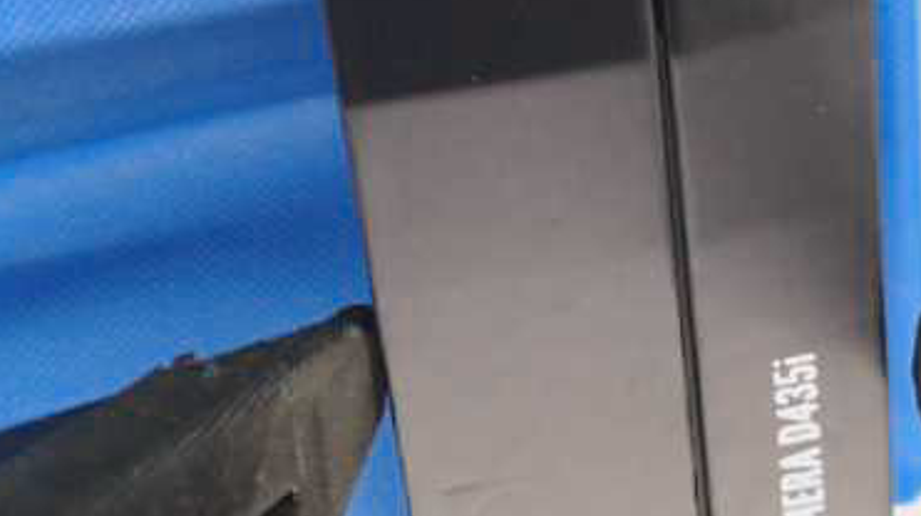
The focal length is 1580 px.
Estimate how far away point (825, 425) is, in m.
0.159
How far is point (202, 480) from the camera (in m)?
0.119
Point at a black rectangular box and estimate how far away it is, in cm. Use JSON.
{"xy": [604, 271], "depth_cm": 15.0}
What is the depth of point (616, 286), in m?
0.150
